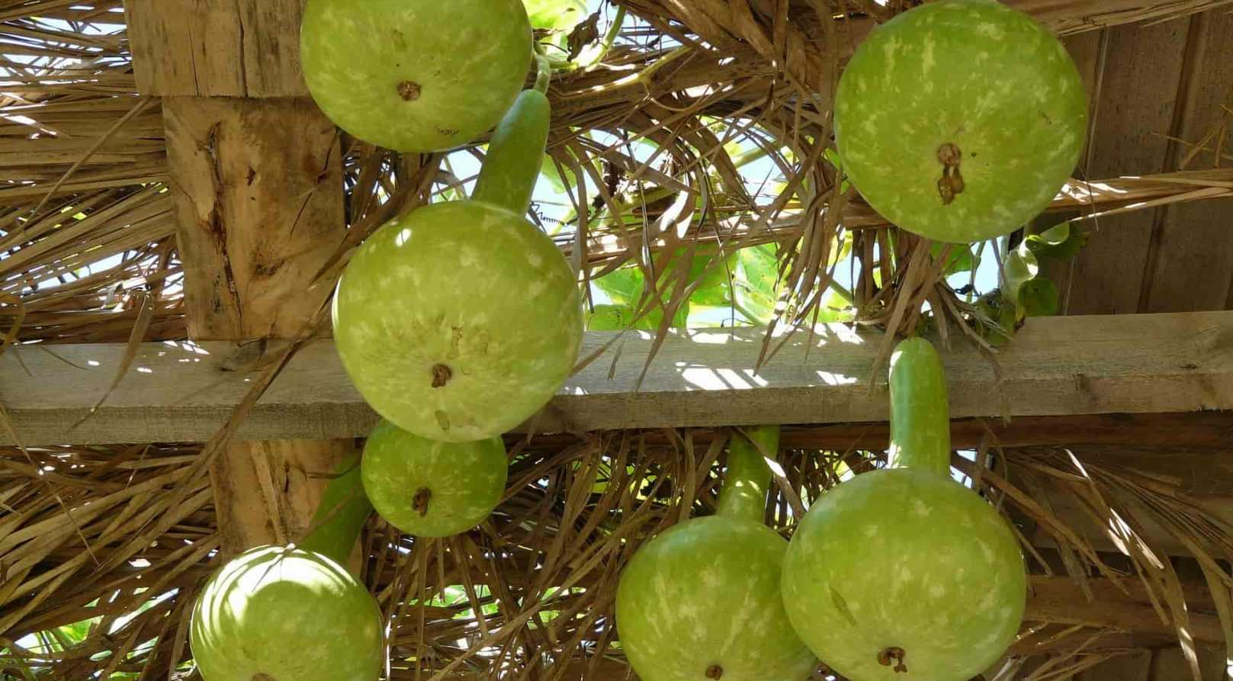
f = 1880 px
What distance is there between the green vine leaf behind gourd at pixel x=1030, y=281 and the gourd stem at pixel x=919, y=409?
31 cm
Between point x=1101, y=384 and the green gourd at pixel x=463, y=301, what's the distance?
69 cm
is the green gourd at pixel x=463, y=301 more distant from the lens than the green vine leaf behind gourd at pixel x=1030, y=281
Nope
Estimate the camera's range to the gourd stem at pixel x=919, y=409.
158 cm
